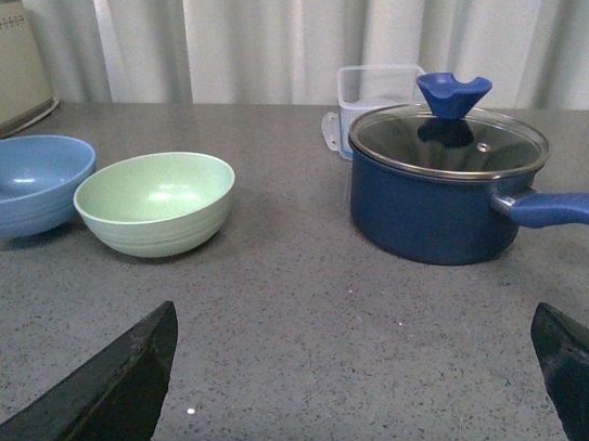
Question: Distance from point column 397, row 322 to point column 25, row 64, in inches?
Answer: Around 27.1 inches

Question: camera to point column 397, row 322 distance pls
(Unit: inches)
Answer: Around 11.9 inches

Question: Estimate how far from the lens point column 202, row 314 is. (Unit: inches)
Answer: Around 12.4 inches

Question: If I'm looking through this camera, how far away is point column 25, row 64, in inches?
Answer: Around 26.5 inches

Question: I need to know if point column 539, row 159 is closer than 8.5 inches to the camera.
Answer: No

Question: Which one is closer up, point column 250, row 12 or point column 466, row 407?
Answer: Point column 466, row 407

